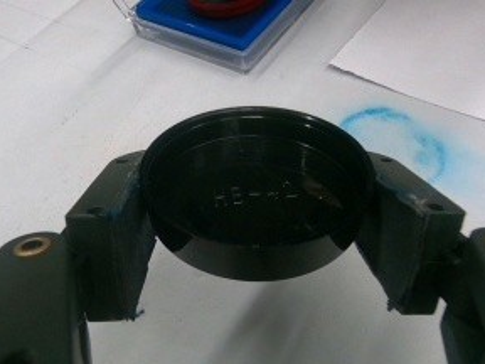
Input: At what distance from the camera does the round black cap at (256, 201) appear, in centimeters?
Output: It's roughly 10.3 centimeters from the lens.
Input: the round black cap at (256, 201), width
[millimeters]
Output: Something like 56 millimeters.
